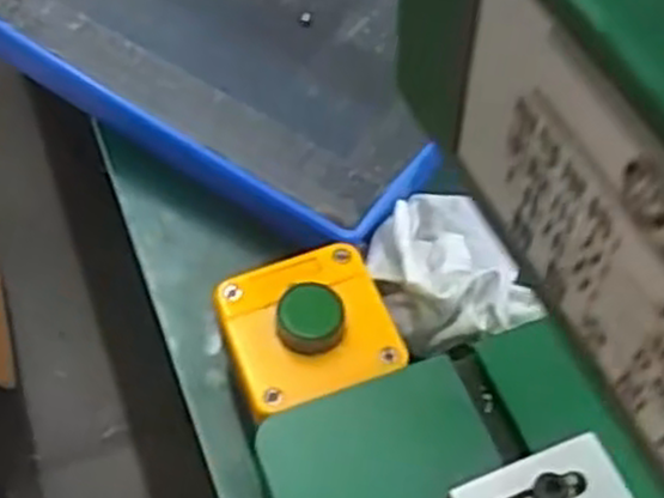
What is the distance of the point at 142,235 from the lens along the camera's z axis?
0.49 metres

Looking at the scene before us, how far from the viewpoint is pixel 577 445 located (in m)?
0.35

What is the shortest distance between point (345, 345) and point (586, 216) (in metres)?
0.29

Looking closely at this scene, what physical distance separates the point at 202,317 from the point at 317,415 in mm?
117

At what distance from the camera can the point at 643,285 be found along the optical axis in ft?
0.30

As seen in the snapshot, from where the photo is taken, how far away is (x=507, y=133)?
0.11 m

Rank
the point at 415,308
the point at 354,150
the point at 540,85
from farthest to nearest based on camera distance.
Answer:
the point at 354,150, the point at 415,308, the point at 540,85

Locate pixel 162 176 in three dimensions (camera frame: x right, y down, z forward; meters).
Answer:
(-0.097, -0.041, 0.519)

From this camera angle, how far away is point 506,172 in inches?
4.34

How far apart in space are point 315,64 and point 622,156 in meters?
0.47

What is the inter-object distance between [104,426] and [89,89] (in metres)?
0.82

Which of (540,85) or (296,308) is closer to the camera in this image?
(540,85)

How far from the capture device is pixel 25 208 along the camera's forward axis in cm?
131.4

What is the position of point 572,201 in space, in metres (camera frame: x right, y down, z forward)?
(0.025, -0.005, 0.097)

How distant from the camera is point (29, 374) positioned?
48.23 inches

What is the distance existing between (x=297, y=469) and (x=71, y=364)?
961 mm

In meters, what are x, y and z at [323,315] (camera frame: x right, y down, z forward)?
(-0.004, 0.027, 0.384)

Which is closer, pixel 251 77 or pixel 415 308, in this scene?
pixel 415 308

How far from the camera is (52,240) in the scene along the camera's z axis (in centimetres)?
131.4

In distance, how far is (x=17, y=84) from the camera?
52.38 inches

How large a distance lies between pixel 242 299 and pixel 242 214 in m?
0.11

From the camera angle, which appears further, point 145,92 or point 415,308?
point 145,92

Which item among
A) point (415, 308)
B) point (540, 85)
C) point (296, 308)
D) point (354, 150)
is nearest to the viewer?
point (540, 85)
